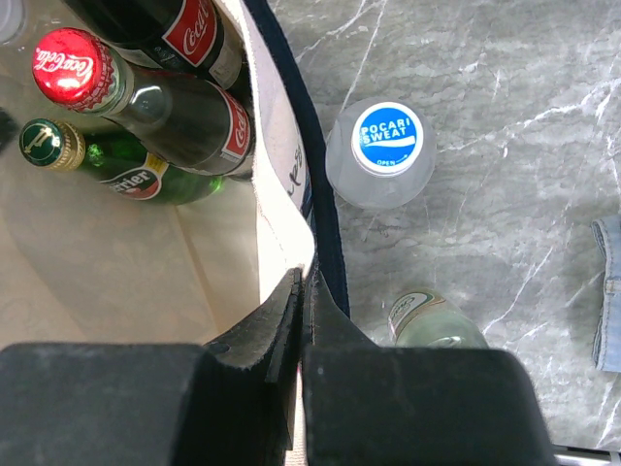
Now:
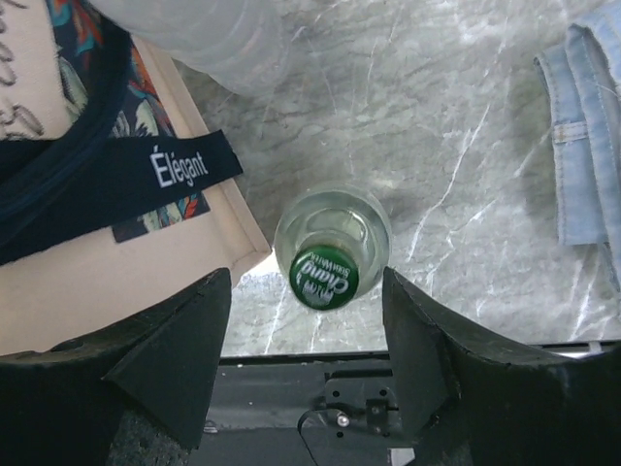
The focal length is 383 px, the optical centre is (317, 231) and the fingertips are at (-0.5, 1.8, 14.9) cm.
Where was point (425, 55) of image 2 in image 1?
[507, 201]
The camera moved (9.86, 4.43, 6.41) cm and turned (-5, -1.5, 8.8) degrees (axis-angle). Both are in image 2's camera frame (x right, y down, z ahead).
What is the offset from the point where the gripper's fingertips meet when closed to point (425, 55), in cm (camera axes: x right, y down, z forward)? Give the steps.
In image 1: (507, 201)
Lens distortion: small
With the camera's turn undone = (507, 201) rotated by (5, 1.5, -8.8) degrees = (513, 136)
Disparity in x = 513 - 425 = 88 px
Pixels from centre = 513 - 317 = 196 px
Depth = (focal length * move right - pixels from centre * move ahead) / disparity = (383 * 9.86 - 196 * 6.41) / 88 = (3776.38 - 1256.36) / 88 = 2520.02 / 88 = 28.6 cm
Right of the camera = (x - centre x) * depth / focal length = (425 - 317) * 28.6 / 383 = 8.1 cm
Down from the camera = (y - centre y) * depth / focal length = (55 - 231) * 28.6 / 383 = -13.1 cm
Offset = (right, down, depth) - fingertips = (8.1, -13.1, 28.6) - (-0.5, 1.8, 14.9) = (8.6, -14.9, 13.7) cm
Between the fingers? no
